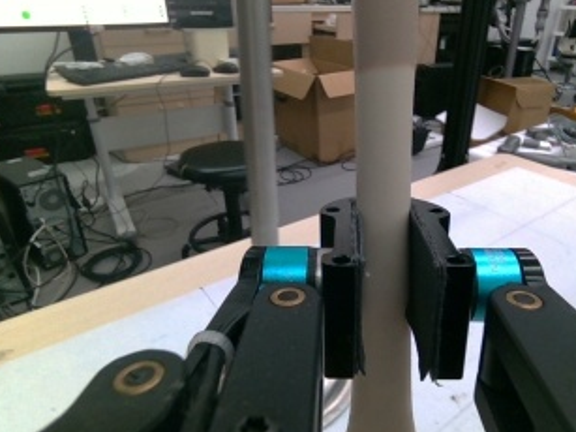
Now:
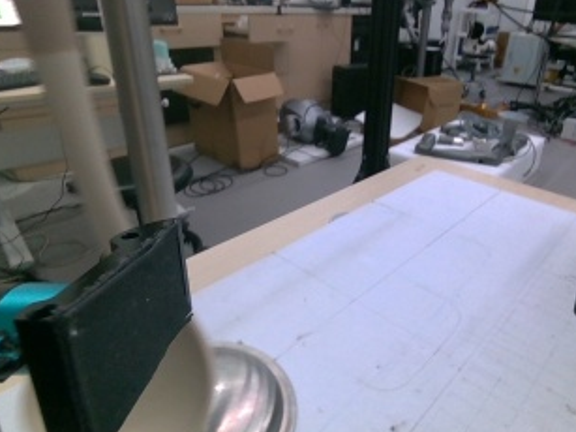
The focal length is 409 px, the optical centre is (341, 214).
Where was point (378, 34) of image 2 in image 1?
[465, 33]
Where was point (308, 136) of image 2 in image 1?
hidden
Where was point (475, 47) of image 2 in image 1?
[573, 47]
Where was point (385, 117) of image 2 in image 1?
[467, 117]
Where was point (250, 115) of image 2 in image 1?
[332, 110]
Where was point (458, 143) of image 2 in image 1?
[545, 148]
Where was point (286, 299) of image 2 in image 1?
hidden
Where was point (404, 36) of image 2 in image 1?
[494, 35]
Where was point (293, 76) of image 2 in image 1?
[377, 73]
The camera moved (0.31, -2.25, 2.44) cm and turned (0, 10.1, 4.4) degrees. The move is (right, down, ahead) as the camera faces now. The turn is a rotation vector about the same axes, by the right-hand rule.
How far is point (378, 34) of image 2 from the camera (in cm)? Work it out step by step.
Match in image 1: (465, 33)
Lens distortion: small
Corrected for the turn = (465, 33) rotated by (0, -10.1, -4.4) degrees = (376, 33)
Shift in x = 376 - 378 = -2 px, too small to triangulate
Depth ≈ 143.6 cm
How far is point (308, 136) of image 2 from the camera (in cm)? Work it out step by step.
Match in image 1: hidden, so can't triangulate
Depth ≈ 267.7 cm
